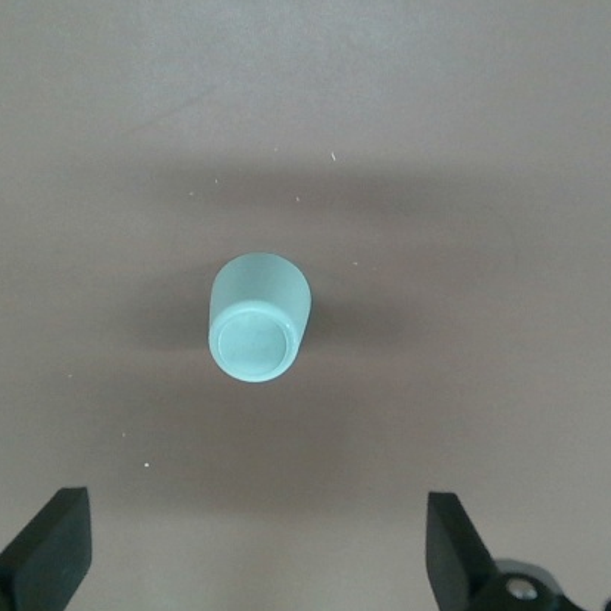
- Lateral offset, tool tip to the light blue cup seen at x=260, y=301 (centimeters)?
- Left by 1.3cm
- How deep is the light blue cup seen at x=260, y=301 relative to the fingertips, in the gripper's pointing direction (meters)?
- 0.196m
